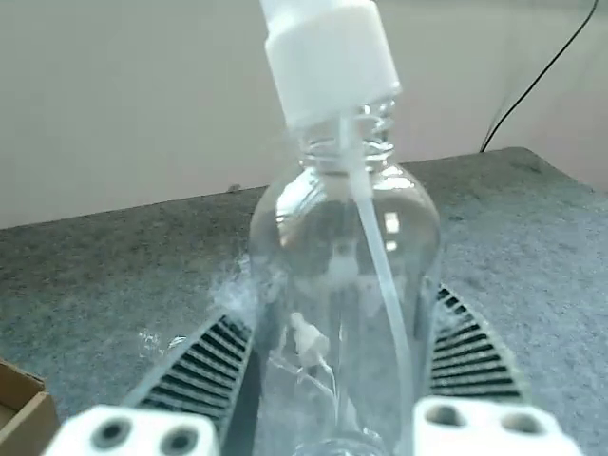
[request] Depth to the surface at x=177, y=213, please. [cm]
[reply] I'd say 44.1 centimetres.
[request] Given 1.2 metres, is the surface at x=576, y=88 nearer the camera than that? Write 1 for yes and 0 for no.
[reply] 1
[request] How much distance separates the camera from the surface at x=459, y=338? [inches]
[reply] It's 3.8 inches away.
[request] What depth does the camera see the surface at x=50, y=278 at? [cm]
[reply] The surface at x=50, y=278 sits about 35.0 centimetres away.
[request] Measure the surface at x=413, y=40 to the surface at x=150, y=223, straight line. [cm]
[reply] Close to 34.4 centimetres.
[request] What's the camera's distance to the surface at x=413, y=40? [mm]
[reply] Somewhere near 476 millimetres.
